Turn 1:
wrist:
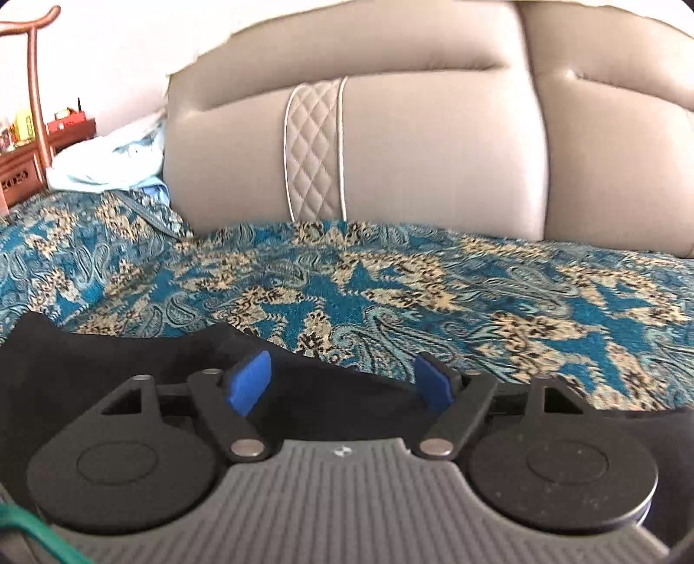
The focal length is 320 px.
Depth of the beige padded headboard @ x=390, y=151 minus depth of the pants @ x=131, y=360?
by 19.8 cm
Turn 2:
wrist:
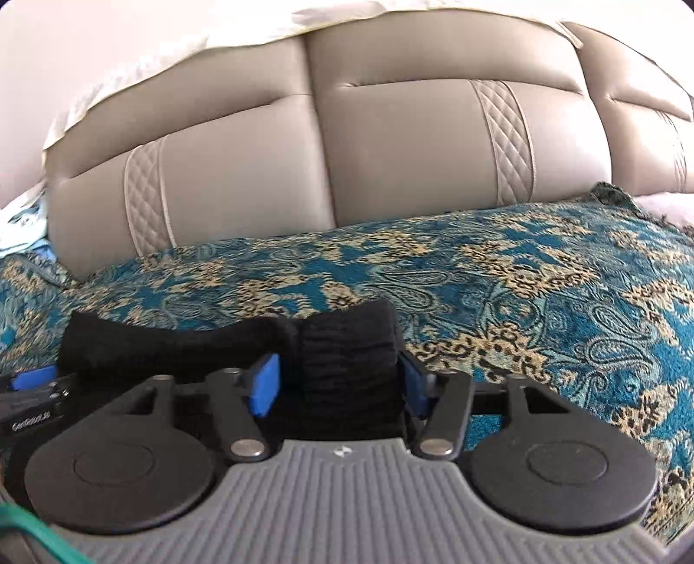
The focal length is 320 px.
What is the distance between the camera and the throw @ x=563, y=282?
It's 23.7 cm away.
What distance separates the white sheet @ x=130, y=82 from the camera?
47.0 cm, roughly.
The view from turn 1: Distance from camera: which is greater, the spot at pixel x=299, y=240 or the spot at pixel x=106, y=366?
The spot at pixel x=299, y=240 sits farther back.
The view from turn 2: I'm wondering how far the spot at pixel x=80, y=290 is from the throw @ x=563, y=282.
approx 74.2 cm
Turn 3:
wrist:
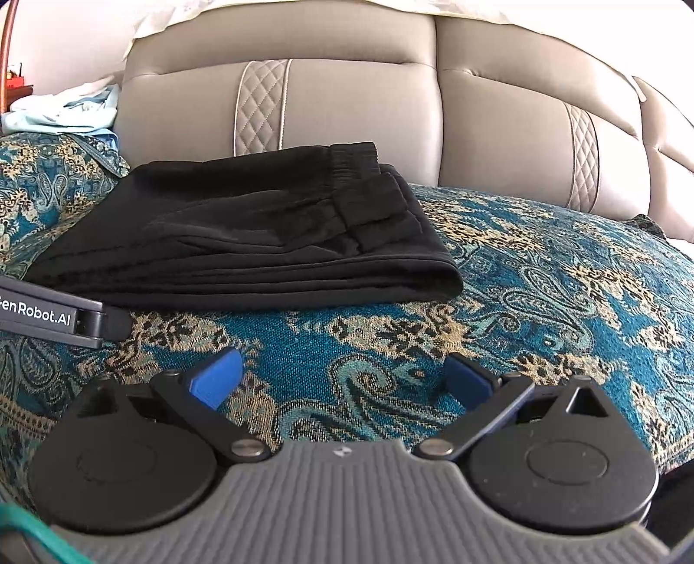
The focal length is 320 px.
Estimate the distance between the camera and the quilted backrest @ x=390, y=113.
51.5 cm.
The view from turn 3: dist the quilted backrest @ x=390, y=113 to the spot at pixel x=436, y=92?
Estimated: 11.6 cm.
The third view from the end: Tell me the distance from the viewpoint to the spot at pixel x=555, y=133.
It's 34.6 cm away.
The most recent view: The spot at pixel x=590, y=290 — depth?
The depth is 20.9 cm.
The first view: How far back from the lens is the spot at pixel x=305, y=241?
It's 43.0 cm away.
